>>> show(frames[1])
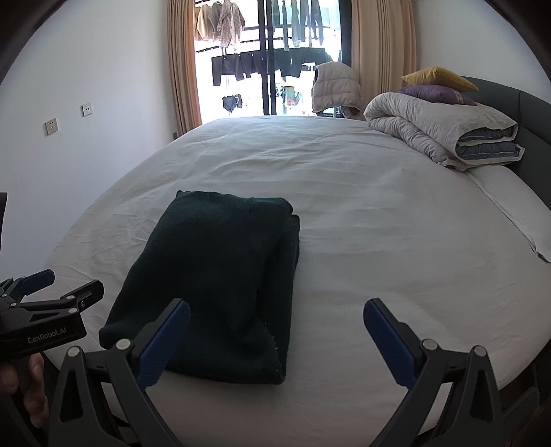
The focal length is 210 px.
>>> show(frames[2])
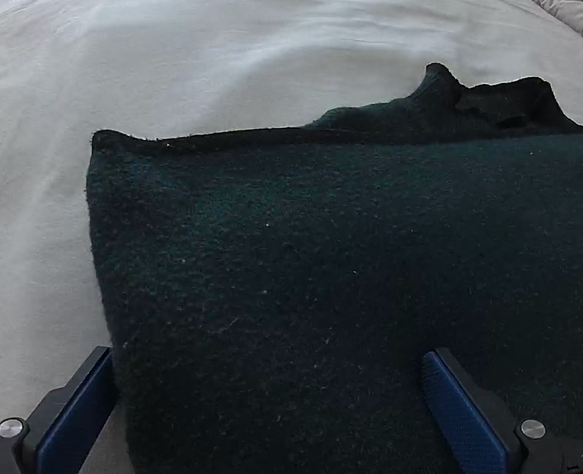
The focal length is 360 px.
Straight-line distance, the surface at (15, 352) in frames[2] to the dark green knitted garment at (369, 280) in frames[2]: 15 centimeters.
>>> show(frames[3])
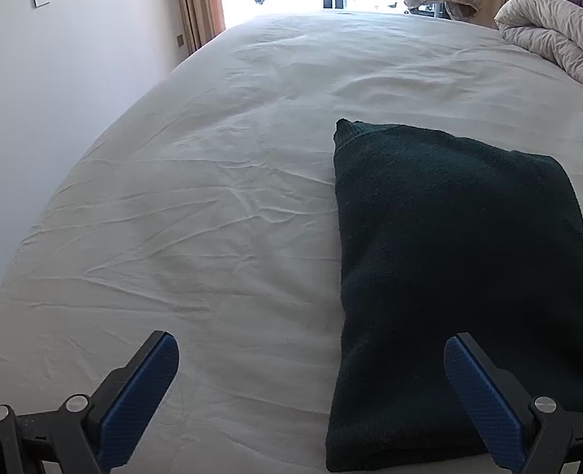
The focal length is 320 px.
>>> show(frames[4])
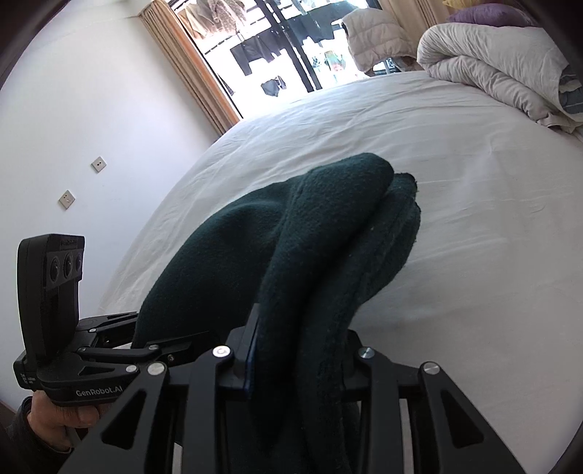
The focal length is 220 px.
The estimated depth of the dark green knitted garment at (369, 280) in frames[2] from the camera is 13 centimeters.
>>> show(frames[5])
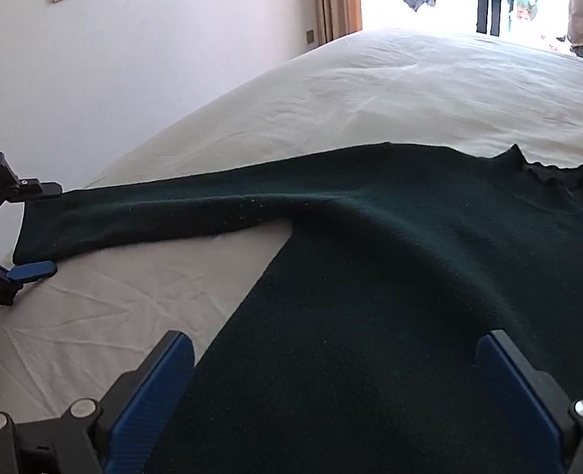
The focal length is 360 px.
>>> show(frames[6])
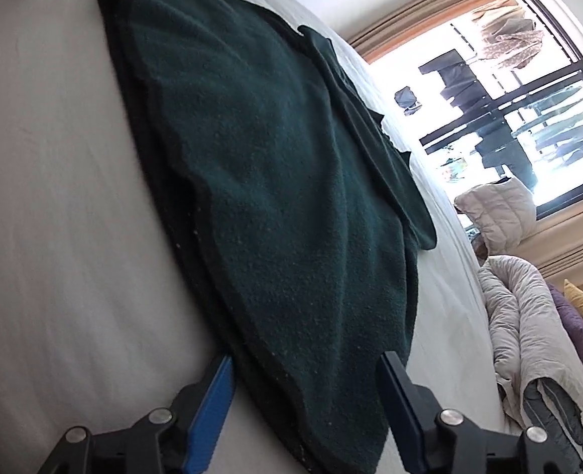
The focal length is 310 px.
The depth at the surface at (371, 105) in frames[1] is 124 centimeters.
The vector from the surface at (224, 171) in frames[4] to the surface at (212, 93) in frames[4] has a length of 184 centimeters.
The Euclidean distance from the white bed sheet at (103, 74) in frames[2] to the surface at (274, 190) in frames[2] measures 18 centimeters.
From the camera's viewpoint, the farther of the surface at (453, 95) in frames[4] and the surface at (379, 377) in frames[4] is the surface at (453, 95) in frames[4].
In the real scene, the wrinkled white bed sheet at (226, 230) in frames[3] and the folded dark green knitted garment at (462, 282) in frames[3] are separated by 17 centimeters, point to point.
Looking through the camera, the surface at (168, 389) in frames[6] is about 10 centimeters away.
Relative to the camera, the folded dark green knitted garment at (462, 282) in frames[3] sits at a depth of 16 centimeters.
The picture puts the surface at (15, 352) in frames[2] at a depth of 11 centimeters.
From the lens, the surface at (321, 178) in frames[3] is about 27 centimeters away.
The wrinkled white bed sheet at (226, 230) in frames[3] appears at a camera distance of 25 centimeters.
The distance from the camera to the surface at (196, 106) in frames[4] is 181 centimeters.
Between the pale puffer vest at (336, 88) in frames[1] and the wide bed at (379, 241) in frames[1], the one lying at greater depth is the pale puffer vest.
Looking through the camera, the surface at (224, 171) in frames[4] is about 64 centimeters away.
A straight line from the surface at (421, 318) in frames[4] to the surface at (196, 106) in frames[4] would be 254 centimeters long.
